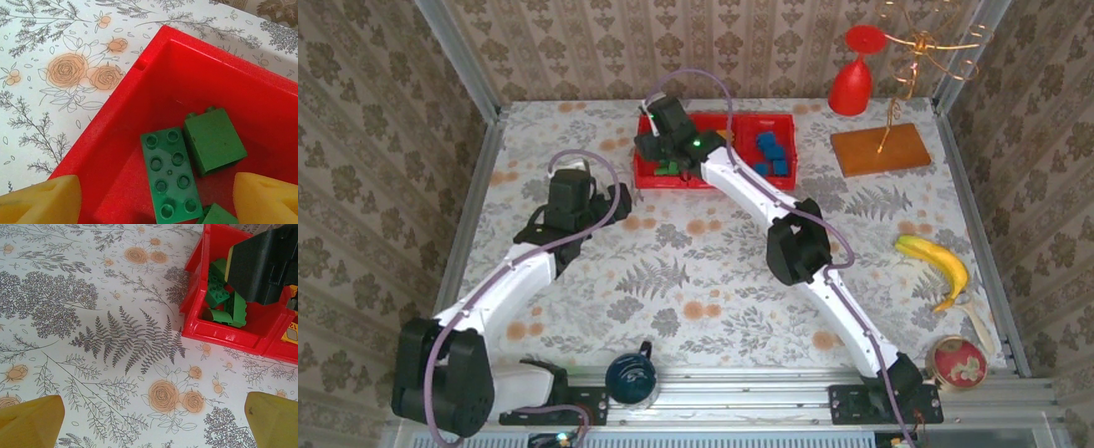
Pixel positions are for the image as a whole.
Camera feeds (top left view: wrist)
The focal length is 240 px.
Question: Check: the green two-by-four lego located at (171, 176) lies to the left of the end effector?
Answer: Nope

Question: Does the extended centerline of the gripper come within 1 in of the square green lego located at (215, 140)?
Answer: Nope

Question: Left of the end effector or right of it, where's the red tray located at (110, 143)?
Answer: Left

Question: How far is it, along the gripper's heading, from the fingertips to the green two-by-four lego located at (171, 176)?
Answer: Approximately 2.3 in

